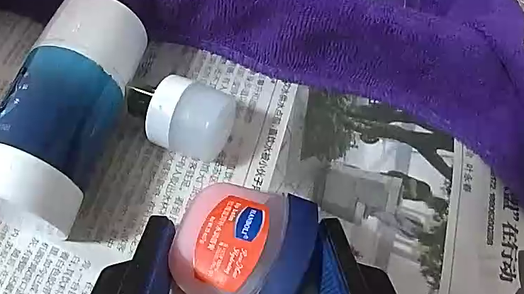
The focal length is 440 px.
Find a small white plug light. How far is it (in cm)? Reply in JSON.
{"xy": [190, 116], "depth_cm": 12.8}
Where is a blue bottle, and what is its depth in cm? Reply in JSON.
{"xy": [59, 105], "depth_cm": 11.8}
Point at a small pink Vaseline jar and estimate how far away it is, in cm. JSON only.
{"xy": [229, 251], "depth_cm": 10.6}
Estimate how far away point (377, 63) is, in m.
0.137
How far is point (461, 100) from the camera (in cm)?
13.2
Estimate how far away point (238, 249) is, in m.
0.106
